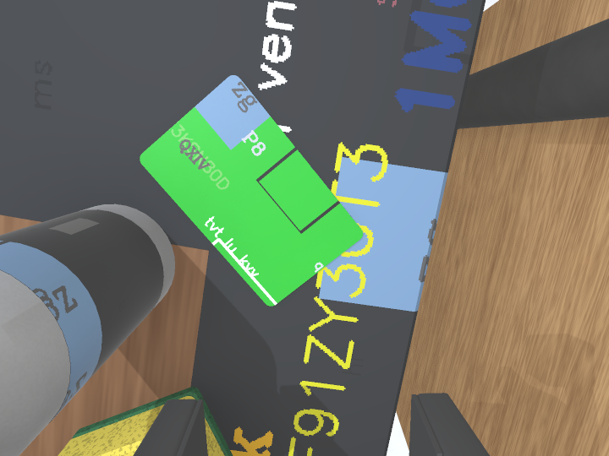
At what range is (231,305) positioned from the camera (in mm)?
185

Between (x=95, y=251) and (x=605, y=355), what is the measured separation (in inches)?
19.75

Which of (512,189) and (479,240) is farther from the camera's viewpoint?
(479,240)

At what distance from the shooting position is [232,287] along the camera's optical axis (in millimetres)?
183

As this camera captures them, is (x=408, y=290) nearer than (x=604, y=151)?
Yes

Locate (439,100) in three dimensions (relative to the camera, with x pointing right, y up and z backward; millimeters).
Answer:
(54, 52, -166)

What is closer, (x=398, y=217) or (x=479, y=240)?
(x=398, y=217)

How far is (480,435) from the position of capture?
65.6 cm

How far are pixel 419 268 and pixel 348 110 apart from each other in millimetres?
75

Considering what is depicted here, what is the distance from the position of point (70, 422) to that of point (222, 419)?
0.073m

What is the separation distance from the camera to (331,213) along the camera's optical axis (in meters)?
0.175

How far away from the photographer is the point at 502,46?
0.779 metres

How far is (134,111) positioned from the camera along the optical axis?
0.549 ft

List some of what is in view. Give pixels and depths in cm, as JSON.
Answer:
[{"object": "bottle", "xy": [71, 307], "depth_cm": 10.4}, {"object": "card", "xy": [251, 192], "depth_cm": 17.3}]

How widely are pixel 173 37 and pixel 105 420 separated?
175 millimetres

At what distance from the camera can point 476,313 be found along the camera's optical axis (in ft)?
2.383

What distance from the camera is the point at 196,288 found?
18.3 cm

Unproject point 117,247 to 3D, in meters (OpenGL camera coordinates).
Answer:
(-0.063, -0.007, -0.138)
